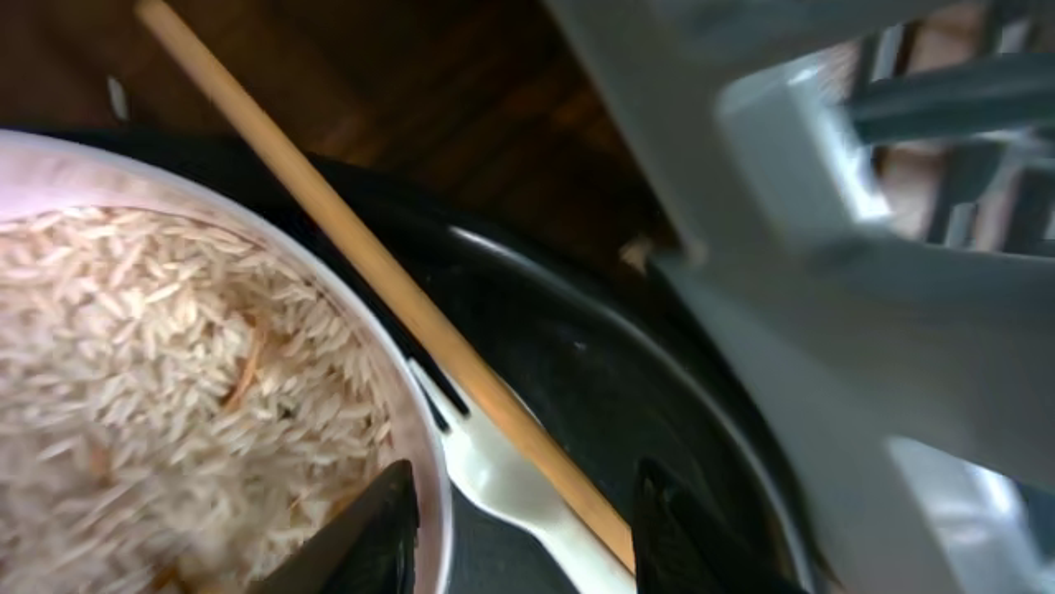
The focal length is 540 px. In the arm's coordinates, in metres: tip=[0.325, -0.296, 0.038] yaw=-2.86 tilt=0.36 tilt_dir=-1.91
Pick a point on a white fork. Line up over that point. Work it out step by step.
White fork: at (505, 494)
Spot straight below the gripper: (497, 427)
Error right in the picture ≈ 0.005 m
Error up in the picture ≈ -0.024 m
Picture right, in the arm's axes = (cos(yaw), sin(yaw)) = (cos(-2.86), sin(-2.86)) = (-0.961, -0.278)
Picture up, in the arm's axes = (-sin(yaw), cos(yaw)) = (0.278, -0.961)
Move = error right * picture right + error up * picture up = 0.005 * (-0.961, -0.278) + (-0.024) * (0.278, -0.961) = (-0.011, 0.022) m
Goal = tip + move = (0.325, -0.296) + (-0.011, 0.022) = (0.314, -0.274) m
Distance to move = sqrt((-0.011)^2 + 0.022^2) = 0.025 m
Already lined up (within 0.02 m)? 0.025 >= 0.02, so no
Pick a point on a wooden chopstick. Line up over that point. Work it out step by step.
Wooden chopstick: at (396, 284)
Spot straight below the gripper: (497, 427)
Error right in the picture ≈ -0.021 m
Error up in the picture ≈ 0.033 m
Picture right, in the arm's axes = (cos(yaw), sin(yaw)) = (cos(-2.86), sin(-2.86)) = (-0.961, -0.278)
Picture up, in the arm's axes = (-sin(yaw), cos(yaw)) = (0.278, -0.961)
Move = error right * picture right + error up * picture up = -0.021 * (-0.961, -0.278) + 0.033 * (0.278, -0.961) = (0.029, -0.026) m
Goal = tip + move = (0.325, -0.296) + (0.029, -0.026) = (0.354, -0.322) m
Distance to move = sqrt(0.029^2 + (-0.026)^2) = 0.039 m
Already lined up (within 0.02 m)? 0.039 >= 0.02, so no
